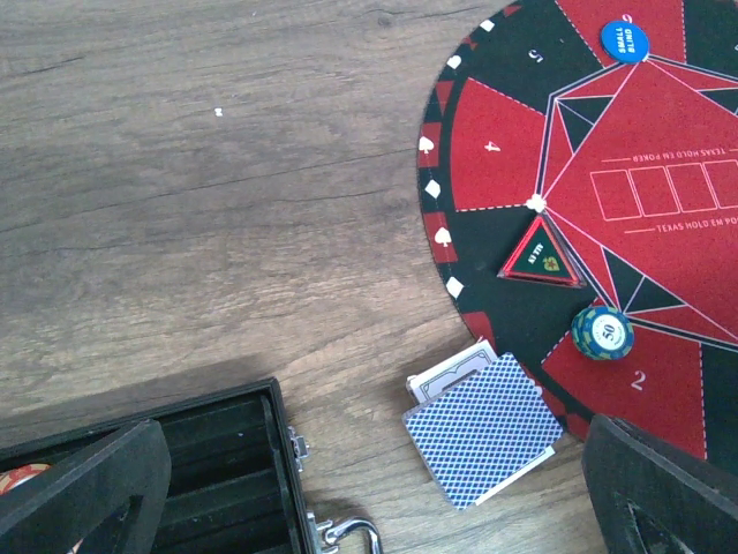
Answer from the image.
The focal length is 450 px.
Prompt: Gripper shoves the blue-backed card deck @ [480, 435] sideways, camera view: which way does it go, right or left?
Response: Right.

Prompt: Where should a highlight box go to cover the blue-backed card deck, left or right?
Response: Right.

